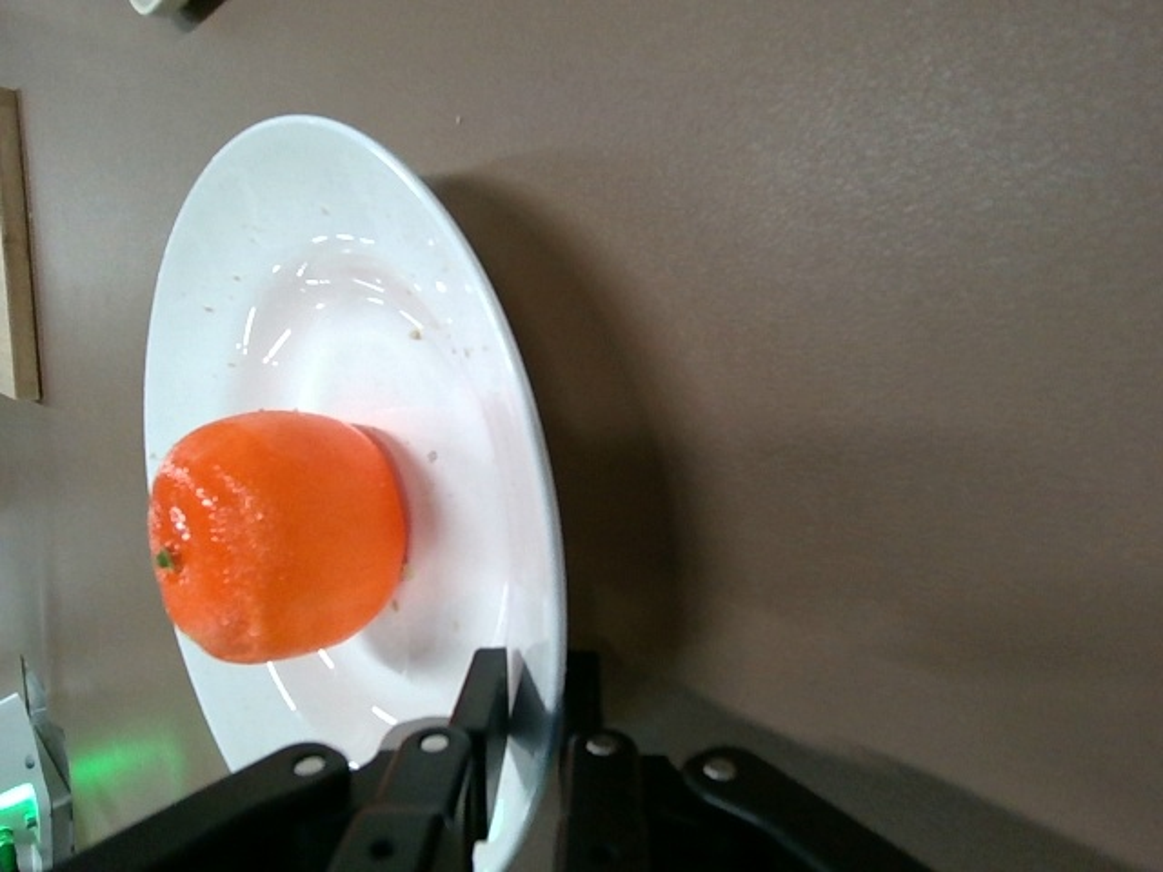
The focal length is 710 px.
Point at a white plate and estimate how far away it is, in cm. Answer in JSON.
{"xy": [320, 286], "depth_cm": 22.2}
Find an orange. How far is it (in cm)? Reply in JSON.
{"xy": [277, 507], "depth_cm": 17.5}
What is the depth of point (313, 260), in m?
0.216
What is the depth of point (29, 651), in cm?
72.8
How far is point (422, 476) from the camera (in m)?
0.203
